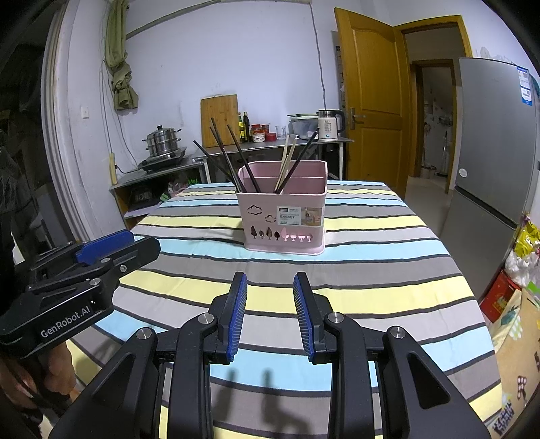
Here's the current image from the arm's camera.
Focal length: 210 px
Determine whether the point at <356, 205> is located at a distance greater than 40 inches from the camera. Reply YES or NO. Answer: NO.
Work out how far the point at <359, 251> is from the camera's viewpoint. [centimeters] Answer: Looks like 33 centimeters.
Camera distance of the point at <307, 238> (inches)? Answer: I'd estimate 13 inches.
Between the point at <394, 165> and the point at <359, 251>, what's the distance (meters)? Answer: I'd say 1.88 meters.
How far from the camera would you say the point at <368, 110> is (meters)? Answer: Roughly 1.40 meters from the viewpoint.
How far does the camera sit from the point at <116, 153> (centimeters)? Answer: Looks like 124 centimeters.
